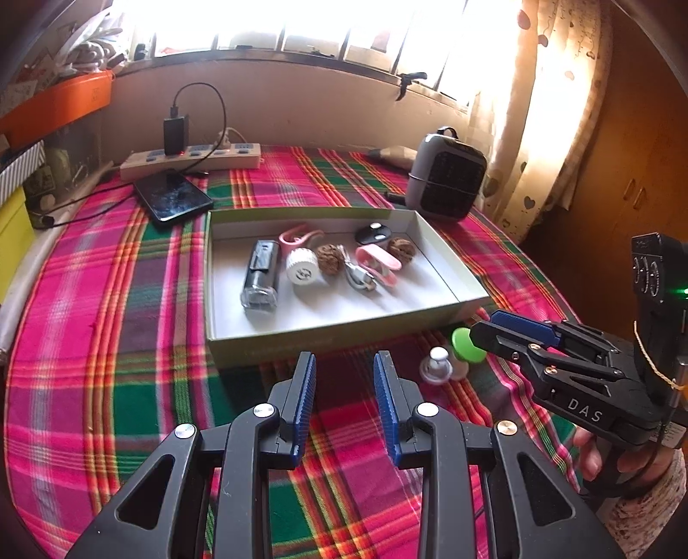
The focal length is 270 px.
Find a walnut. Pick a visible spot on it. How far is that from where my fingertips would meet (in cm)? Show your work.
Where the fingertips would meet: pixel (343, 361), depth ≈ 13.1 cm
Walnut: pixel (330, 257), depth ≈ 23.0 cm
Ahead = object depth − fingertip depth = 23.0 − 13.1 = 9.9 cm
Right of the fingertips ≈ -1.2 cm
Down from the fingertips ≈ -6.5 cm
Straight-line distance = √(ahead² + right² + down²) = √(9.9² + (-1.2)² + (-6.5)²) = 11.9 cm
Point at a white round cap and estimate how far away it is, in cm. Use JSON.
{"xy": [302, 271], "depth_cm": 21.7}
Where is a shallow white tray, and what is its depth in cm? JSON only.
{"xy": [447, 275], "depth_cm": 27.6}
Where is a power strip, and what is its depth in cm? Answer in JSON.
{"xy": [191, 157], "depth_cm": 33.1}
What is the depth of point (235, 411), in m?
0.143
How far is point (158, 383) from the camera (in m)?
0.137
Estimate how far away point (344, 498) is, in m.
0.120
